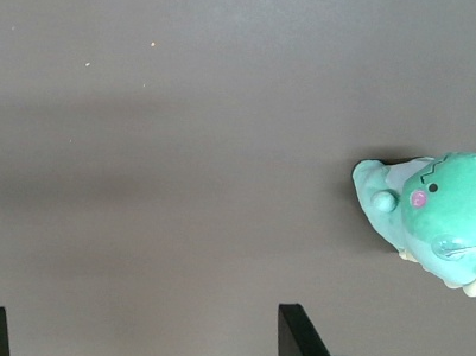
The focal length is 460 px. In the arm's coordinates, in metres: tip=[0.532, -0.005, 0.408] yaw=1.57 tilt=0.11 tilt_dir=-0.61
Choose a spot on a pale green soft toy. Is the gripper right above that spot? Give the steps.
Pale green soft toy: at (451, 210)
Going straight down, the gripper lands at: (183, 125)
Gap right in the image ~ 0.243 m
Gap up in the image ~ -0.049 m
Image right, in the arm's axes = (cos(yaw), sin(yaw)) = (cos(1.57), sin(1.57)) = (0.001, 1.000)
Image up, in the arm's axes = (-sin(yaw), cos(yaw)) = (-1.000, 0.001)
Move = gap right * image right + gap up * image up = 0.243 * (0.001, 1.000) + (-0.049) * (-1.000, 0.001) = (0.049, 0.243) m
Target = tip + move = (0.532, -0.005) + (0.049, 0.243) = (0.581, 0.238) m
Distance to move = sqrt(0.049**2 + 0.243**2) = 0.248 m
Lined up (within 0.02 m)? 0.248 >= 0.02, so no
